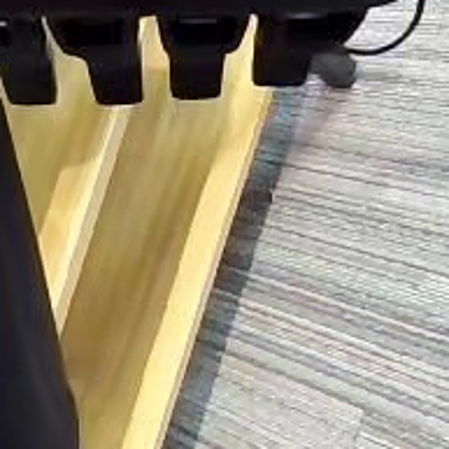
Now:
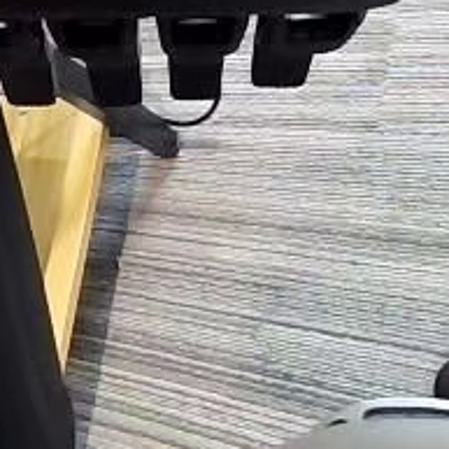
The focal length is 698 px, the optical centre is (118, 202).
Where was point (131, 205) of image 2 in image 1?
[293, 137]
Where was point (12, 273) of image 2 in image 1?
on the gripper
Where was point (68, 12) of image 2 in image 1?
on the gripper
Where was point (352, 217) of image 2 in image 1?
out of view
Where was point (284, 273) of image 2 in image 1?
out of view
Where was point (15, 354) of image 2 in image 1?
on the gripper
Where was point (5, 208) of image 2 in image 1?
on the gripper
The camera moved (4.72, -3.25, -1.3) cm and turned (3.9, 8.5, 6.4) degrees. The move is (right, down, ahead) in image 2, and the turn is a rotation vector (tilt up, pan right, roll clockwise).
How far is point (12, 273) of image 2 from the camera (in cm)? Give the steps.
Same point in image 1: it moves with the camera, so can't triangulate
Depth ≈ 6.2 cm
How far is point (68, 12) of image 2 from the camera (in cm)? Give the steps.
Same point in image 1: it moves with the camera, so can't triangulate
Depth ≈ 7.0 cm
